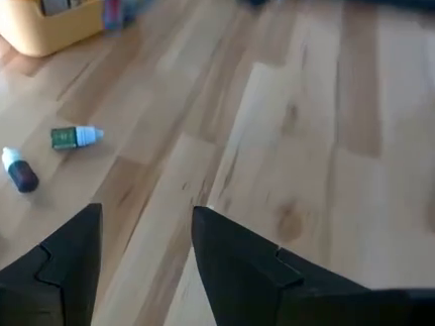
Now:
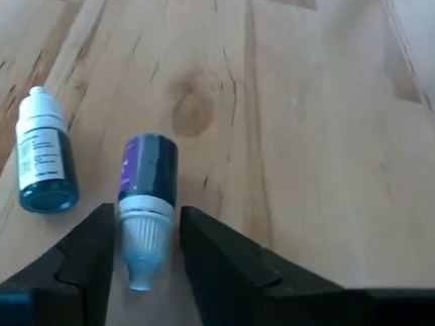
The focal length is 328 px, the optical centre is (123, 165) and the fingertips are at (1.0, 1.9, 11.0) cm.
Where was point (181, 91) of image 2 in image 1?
[283, 213]
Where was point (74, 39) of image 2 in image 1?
[222, 171]
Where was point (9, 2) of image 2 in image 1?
[184, 142]
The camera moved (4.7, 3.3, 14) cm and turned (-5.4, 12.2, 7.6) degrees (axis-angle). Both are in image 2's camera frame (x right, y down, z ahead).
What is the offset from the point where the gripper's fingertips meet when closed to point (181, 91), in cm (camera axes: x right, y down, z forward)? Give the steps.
Match in image 1: (283, 213)
Lens distortion: small
With the camera's turn undone = (283, 213) rotated by (5.4, -12.2, -7.6) degrees = (205, 164)
Parallax in y = 164 - 91 = 73 px
Pixels from centre = 164 - 165 = -1 px
Depth = (focal length * move down - pixels from centre * move ahead) / parallax = (328 * 3.3 - (-1) * 14) / 73 = (1082.4 - (-14)) / 73 = 1096.4 / 73 = 15.0 cm
Right of the camera = (x - centre x) * depth / focal length = (181 - 123) * 15.0 / 328 = 2.7 cm
Down from the camera = (y - centre y) * depth / focal length = (91 - 165) * 15.0 / 328 = -3.4 cm
Offset = (right, down, depth) - fingertips = (2.7, -3.4, 15.0) - (1.0, 1.9, 11.0) = (1.7, -5.3, 4.0) cm
Between the fingers? no
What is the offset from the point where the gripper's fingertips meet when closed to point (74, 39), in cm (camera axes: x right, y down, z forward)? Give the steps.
Match in image 1: (222, 171)
Lens distortion: small
With the camera's turn undone = (222, 171) rotated by (5.4, -12.2, -7.6) degrees = (148, 132)
Parallax in y = 132 - 39 = 93 px
Pixels from centre = 132 - 165 = -33 px
Depth = (focal length * move down - pixels from centre * move ahead) / parallax = (328 * 3.3 - (-33) * 14) / 93 = (1082.4 - (-462)) / 93 = 1544.4 / 93 = 16.6 cm
Right of the camera = (x - centre x) * depth / focal length = (74 - 123) * 16.6 / 328 = -2.5 cm
Down from the camera = (y - centre y) * depth / focal length = (39 - 165) * 16.6 / 328 = -6.4 cm
Offset = (right, down, depth) - fingertips = (-2.5, -6.4, 16.6) - (1.0, 1.9, 11.0) = (-3.5, -8.3, 5.6) cm
Between the fingers? no
